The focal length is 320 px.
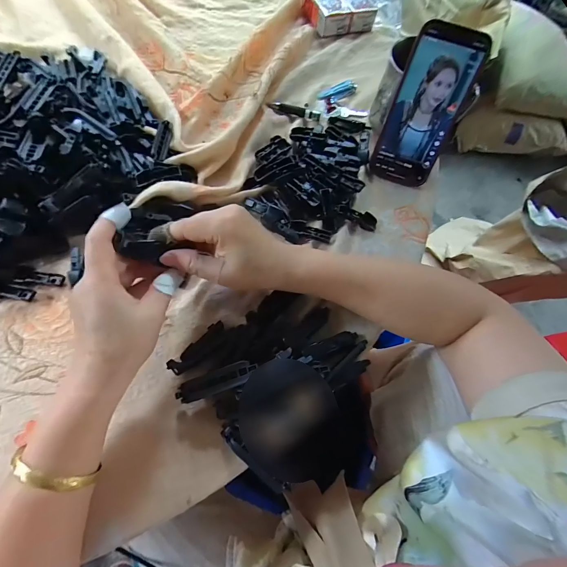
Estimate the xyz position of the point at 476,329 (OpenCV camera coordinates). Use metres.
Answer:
(0.183, 0.044, 0.299)

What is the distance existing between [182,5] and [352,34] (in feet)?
0.97

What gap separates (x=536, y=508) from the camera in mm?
189

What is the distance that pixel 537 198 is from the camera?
944 mm

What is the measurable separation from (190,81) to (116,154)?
0.17 metres

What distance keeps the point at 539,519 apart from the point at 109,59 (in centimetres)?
67.3

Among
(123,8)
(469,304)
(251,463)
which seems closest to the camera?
(251,463)

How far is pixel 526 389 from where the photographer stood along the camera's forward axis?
0.24m

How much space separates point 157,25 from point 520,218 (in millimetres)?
1014

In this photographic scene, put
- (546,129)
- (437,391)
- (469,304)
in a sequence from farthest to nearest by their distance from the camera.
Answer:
(546,129)
(437,391)
(469,304)

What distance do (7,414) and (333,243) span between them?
354mm

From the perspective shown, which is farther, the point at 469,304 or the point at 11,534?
the point at 469,304

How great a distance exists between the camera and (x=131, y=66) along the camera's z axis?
1.433 ft

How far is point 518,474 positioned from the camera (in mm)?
204

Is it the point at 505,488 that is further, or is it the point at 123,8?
the point at 123,8

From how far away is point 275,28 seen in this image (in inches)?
19.95

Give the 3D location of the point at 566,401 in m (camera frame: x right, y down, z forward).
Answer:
(0.199, 0.083, 0.221)

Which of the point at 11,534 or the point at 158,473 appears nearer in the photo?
the point at 11,534

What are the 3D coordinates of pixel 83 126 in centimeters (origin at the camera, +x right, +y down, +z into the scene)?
(-22.6, -17.8, 35.7)

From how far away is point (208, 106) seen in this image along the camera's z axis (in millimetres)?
434

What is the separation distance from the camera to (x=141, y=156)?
388mm

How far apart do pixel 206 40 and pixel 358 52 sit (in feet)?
0.82

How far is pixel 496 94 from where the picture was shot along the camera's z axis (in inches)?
60.69
